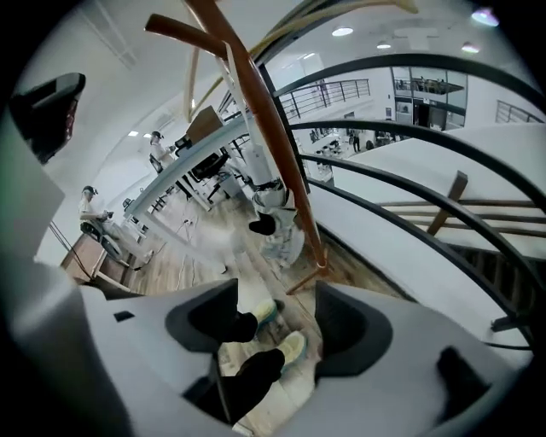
1. Which of these two is further from the camera: point column 232, row 206, point column 170, row 235?
point column 232, row 206
2. Which is at less depth: point column 384, row 154 or point column 274, row 283?
point column 274, row 283
3. Which would the camera see as farther away: point column 332, row 246 or point column 205, row 288?
point column 332, row 246
4. If I'm looking through this camera, how far away is point column 295, row 276? Report lengths in centimetres. No need to be exact.
75
